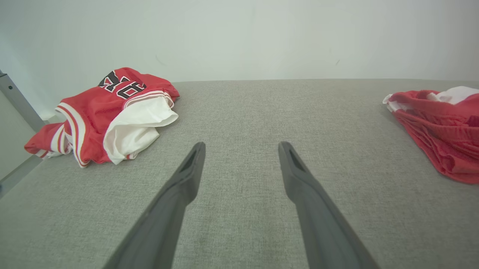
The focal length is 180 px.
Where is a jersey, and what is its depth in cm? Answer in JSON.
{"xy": [112, 111], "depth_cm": 26.9}
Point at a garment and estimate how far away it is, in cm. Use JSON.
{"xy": [442, 127], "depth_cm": 19.3}
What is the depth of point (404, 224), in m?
0.16
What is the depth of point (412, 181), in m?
0.18
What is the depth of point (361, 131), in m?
0.24
